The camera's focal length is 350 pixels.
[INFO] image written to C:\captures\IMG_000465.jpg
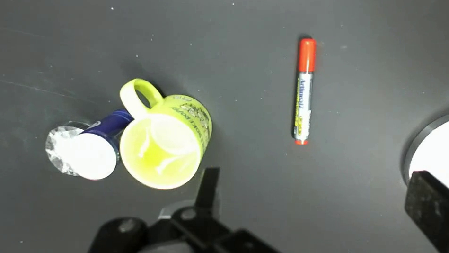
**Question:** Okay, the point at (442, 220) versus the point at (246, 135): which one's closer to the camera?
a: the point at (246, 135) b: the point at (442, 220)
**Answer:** b

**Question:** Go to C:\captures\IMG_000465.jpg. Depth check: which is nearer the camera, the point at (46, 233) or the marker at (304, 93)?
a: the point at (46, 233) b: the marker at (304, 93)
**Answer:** b

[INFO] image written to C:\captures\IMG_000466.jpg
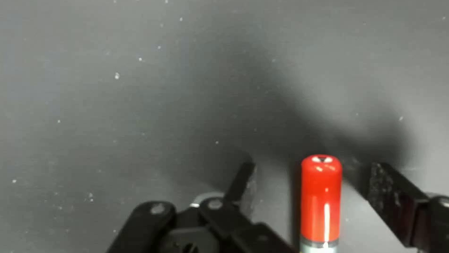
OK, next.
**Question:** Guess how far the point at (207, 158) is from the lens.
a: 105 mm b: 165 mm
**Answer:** b

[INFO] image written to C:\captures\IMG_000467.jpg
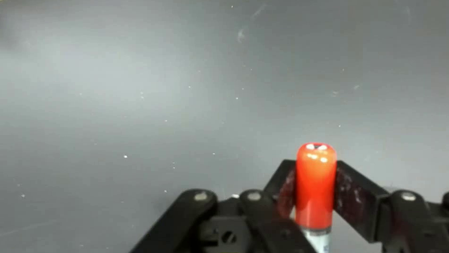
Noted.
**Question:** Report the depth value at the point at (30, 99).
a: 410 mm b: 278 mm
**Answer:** a

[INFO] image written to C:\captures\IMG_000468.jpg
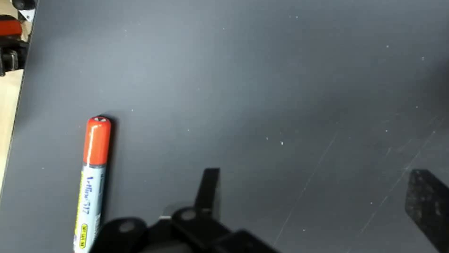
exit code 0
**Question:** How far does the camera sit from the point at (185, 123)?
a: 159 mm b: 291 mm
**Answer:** b

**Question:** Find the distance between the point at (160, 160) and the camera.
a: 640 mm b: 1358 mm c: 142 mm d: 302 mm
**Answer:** d

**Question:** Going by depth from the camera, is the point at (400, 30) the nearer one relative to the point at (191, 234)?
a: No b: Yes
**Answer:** a

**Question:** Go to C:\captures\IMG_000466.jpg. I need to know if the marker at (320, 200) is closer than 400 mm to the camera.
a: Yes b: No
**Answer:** a

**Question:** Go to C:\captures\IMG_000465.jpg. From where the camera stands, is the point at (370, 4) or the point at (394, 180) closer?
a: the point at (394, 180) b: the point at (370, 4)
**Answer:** b

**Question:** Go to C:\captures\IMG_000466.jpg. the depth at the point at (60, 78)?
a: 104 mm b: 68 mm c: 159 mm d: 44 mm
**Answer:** c

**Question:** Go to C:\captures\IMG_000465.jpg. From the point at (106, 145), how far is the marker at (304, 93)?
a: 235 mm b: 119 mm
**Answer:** a

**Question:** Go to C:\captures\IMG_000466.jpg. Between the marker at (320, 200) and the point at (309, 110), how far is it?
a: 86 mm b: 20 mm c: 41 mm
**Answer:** c

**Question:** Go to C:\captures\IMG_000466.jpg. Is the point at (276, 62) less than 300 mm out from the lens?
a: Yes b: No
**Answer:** a

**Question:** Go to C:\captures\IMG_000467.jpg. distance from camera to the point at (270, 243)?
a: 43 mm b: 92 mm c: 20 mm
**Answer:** b

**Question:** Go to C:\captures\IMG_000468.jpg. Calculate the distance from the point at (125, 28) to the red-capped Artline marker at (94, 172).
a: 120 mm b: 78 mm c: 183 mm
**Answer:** a

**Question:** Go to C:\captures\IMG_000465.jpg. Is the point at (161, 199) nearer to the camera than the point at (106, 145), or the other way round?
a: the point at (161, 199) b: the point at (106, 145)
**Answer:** b

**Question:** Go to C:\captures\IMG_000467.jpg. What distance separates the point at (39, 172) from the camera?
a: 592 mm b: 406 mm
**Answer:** b

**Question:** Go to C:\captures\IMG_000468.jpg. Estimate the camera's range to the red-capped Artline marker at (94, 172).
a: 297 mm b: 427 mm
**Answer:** a

